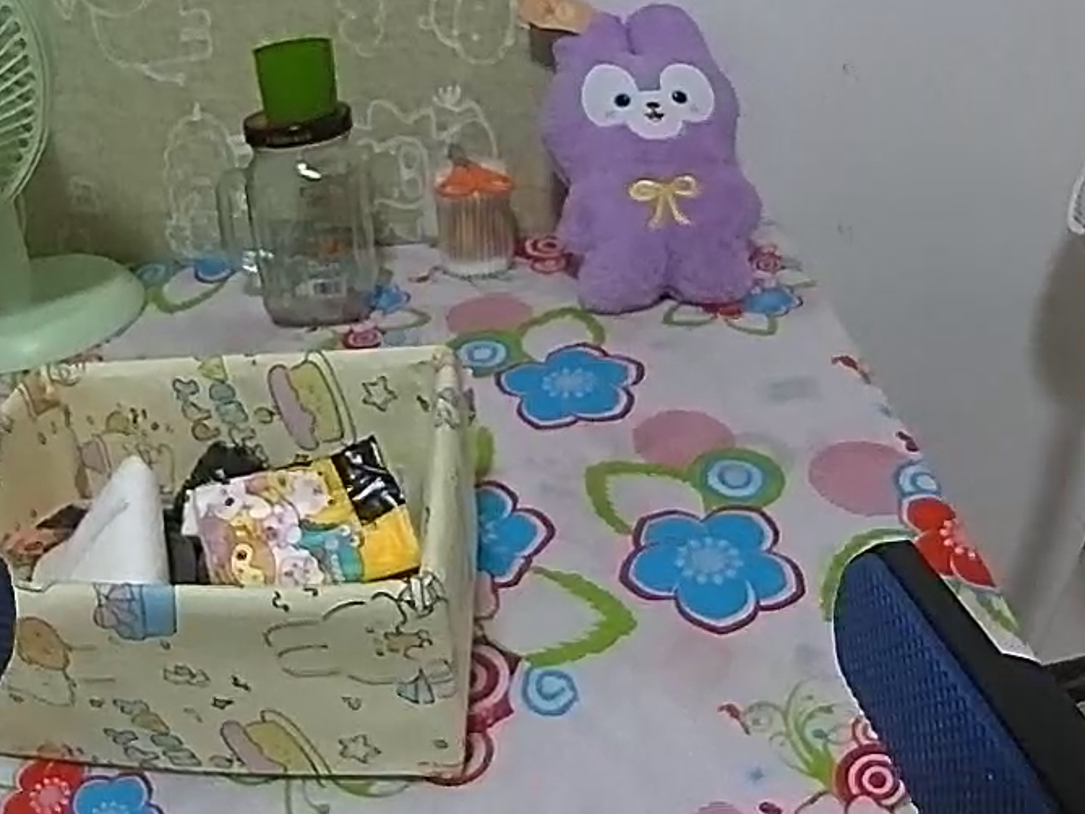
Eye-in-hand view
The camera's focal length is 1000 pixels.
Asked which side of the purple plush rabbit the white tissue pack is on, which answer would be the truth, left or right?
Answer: Left.
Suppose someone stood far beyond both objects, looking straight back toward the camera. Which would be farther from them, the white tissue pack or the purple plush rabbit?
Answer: The white tissue pack.
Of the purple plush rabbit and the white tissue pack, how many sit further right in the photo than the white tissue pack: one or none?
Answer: One.
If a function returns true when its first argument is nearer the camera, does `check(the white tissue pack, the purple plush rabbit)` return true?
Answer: Yes.
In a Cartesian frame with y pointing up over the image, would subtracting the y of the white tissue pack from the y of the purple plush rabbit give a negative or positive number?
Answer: Positive.
